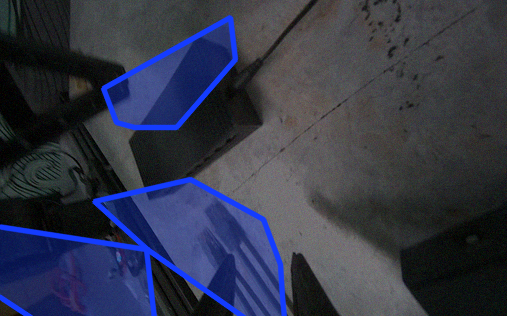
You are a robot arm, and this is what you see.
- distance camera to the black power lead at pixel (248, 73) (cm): 12.0
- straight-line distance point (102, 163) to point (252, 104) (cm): 32.8
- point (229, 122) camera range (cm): 12.0
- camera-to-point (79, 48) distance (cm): 33.3
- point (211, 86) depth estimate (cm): 12.7
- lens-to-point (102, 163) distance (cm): 33.8
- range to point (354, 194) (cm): 10.7
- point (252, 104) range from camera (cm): 14.1
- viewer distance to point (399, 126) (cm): 9.1
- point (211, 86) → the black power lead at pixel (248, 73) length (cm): 2.6
